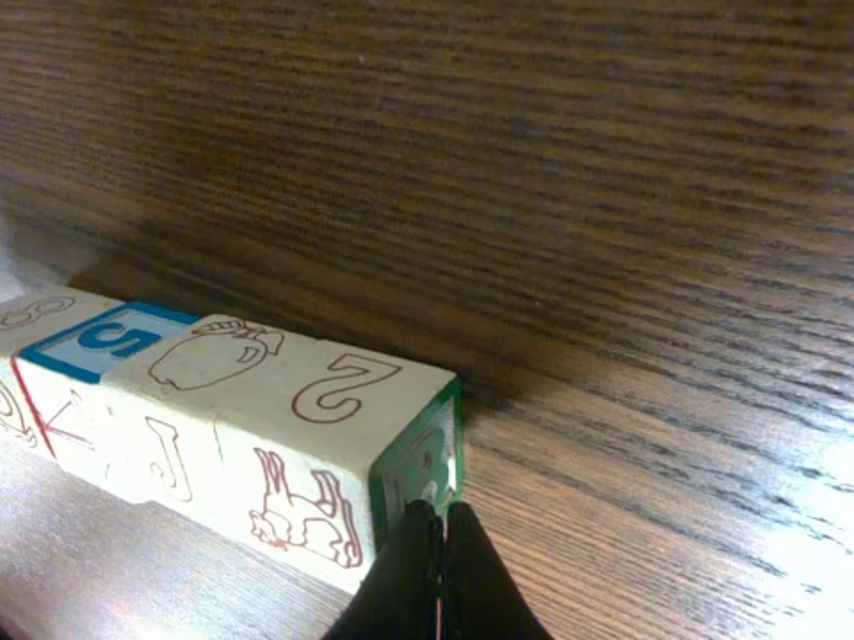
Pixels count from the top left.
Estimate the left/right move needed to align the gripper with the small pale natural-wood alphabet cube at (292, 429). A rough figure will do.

0.02 meters to the left

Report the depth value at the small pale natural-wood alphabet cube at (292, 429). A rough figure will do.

0.09 meters

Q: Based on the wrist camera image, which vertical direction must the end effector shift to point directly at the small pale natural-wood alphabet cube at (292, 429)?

Up

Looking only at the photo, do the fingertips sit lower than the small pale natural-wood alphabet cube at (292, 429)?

Yes

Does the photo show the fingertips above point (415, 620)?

Yes

